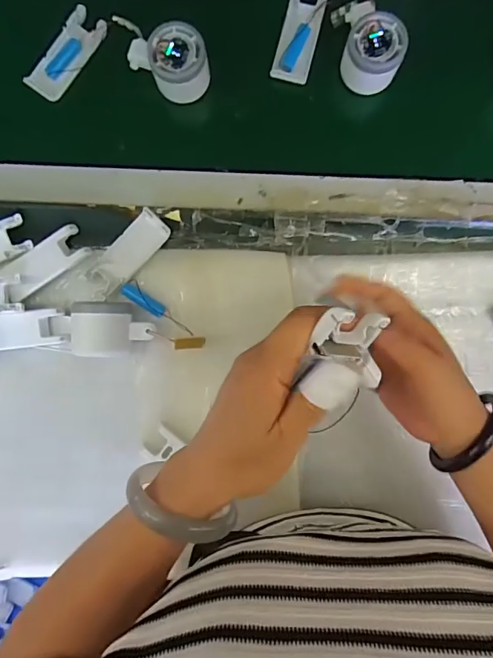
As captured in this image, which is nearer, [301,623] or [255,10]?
[301,623]

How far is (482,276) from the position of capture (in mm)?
477

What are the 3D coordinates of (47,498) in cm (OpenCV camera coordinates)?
(-22.5, 19.2, 50.6)

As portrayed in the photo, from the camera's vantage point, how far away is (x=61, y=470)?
511 millimetres

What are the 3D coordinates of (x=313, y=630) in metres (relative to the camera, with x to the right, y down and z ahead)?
(0.035, 0.156, 0.232)

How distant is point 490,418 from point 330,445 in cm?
20.0

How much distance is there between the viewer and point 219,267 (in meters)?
0.47

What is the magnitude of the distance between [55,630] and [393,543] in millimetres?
218

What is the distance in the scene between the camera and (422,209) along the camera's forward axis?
478 mm

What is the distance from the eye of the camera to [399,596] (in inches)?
9.68

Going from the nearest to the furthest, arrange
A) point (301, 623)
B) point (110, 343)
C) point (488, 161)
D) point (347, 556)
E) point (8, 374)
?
1. point (301, 623)
2. point (347, 556)
3. point (110, 343)
4. point (8, 374)
5. point (488, 161)

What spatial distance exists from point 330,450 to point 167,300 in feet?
0.78

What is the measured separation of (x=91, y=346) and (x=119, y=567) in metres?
0.23

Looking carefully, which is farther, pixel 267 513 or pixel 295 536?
pixel 267 513

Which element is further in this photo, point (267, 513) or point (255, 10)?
point (255, 10)

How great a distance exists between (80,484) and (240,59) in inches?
20.77

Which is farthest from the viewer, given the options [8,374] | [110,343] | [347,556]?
[8,374]

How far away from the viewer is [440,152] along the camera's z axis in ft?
1.85

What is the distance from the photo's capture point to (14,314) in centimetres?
47.0

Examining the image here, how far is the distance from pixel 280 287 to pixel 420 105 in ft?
0.99

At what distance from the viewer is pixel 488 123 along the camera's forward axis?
1.782 feet

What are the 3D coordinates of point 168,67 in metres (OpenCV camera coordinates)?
(-0.078, -0.264, 0.453)

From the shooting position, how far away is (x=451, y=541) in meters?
0.29
